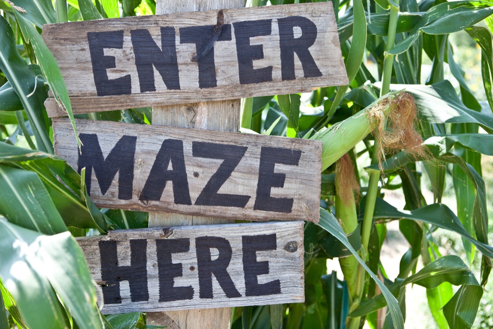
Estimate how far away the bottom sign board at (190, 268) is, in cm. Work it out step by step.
Endpoints: (90, 274), (304, 261)
Real span ~ 34.4 cm
Span in pixels = sqrt((304 - 90)**2 + (274 - 261)**2) = 214 px
Focal length ~ 390 px
Depth = focal length * real span / span in pixels = 390 * 34.4 / 214 = 62.7 cm
